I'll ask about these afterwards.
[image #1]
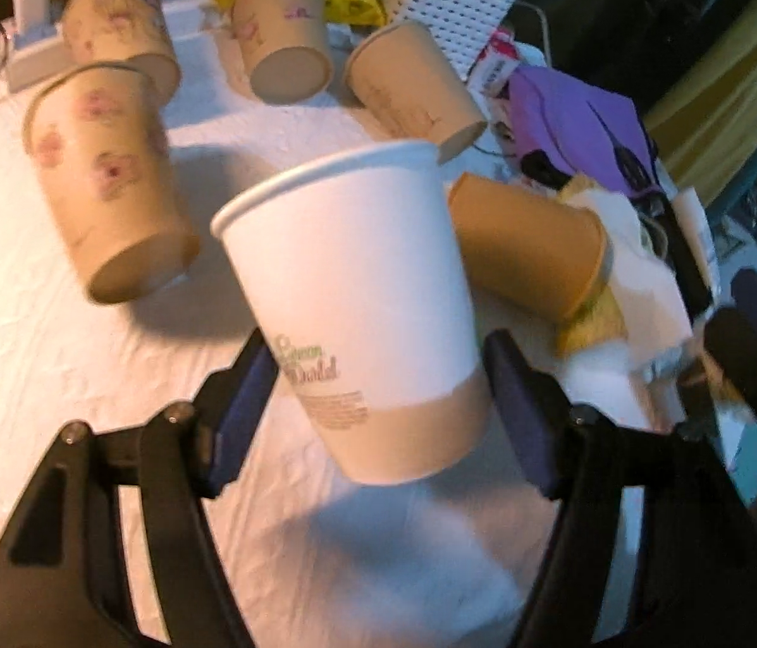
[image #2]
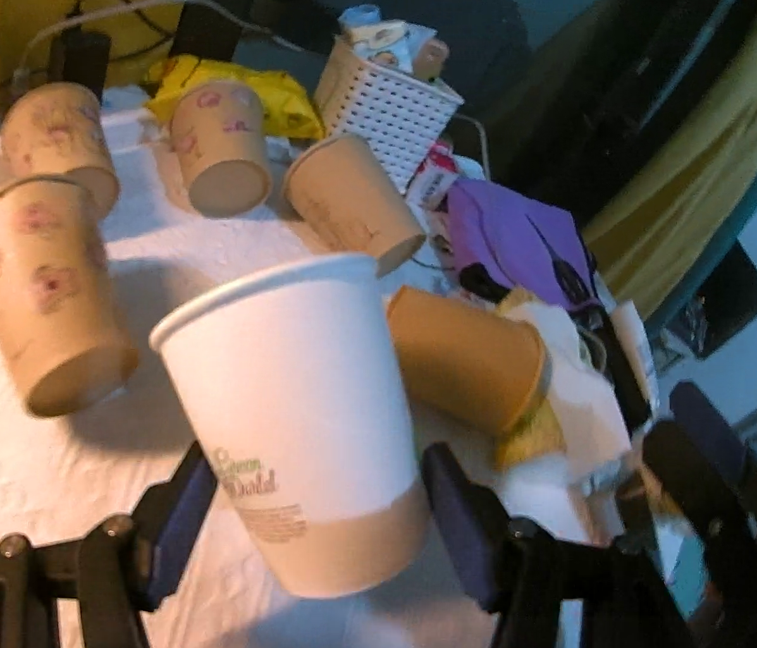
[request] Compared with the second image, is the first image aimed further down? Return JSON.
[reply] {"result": "yes"}
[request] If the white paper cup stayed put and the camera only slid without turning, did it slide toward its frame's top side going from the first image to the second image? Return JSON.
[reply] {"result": "yes"}
